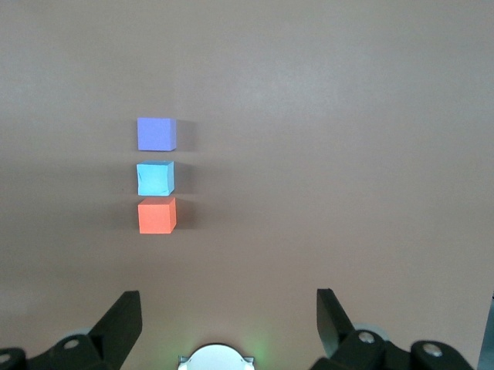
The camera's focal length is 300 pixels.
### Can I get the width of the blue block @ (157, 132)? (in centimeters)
About 6.9 centimeters.

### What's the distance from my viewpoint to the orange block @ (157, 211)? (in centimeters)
About 59.2 centimeters.

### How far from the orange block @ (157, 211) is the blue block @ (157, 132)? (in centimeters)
About 15.4 centimeters.

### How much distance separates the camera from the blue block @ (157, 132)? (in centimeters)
About 55.8 centimeters.

